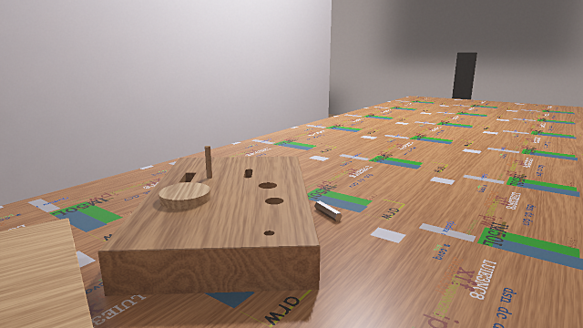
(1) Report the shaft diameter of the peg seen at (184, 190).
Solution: around 38 millimetres
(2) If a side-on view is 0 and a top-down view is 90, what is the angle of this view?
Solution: around 16°
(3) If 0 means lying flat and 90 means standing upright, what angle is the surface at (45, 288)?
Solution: around 0°
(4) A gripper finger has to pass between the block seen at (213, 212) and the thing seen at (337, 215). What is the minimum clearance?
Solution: around 10 millimetres
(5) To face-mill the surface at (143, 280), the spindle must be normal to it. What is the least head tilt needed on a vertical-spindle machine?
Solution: around 90°
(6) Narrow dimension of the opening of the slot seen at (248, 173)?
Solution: around 7 millimetres
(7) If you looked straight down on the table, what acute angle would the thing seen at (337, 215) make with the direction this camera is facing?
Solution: around 30°
